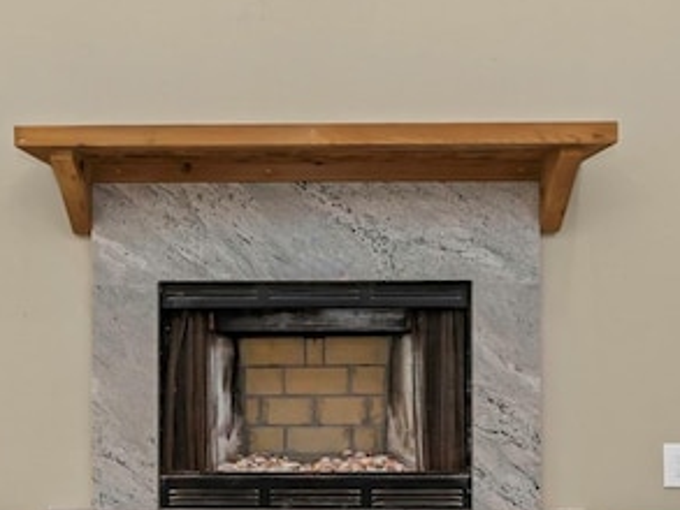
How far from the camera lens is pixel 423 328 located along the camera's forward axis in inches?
120

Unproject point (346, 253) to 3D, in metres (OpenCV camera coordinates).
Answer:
(0.02, 0.00, 3.00)

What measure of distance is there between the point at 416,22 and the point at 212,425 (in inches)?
52.3

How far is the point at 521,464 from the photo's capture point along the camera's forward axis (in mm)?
2970

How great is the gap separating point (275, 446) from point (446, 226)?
83 cm

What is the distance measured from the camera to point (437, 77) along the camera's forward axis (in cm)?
302

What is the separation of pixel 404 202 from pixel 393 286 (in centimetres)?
25

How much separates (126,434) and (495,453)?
108 centimetres

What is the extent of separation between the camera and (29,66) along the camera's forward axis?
3.01m

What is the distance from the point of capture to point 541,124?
2724mm

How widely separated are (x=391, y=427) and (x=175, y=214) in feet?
2.96

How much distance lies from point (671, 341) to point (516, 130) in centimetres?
84

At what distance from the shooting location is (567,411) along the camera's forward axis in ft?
9.84

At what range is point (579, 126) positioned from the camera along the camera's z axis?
105 inches

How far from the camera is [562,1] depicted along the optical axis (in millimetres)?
3037

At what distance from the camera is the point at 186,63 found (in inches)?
119

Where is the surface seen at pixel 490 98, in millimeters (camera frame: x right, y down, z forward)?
(438, -455, 3019)

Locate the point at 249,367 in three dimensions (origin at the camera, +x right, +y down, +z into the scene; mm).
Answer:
(-272, 339, 3061)
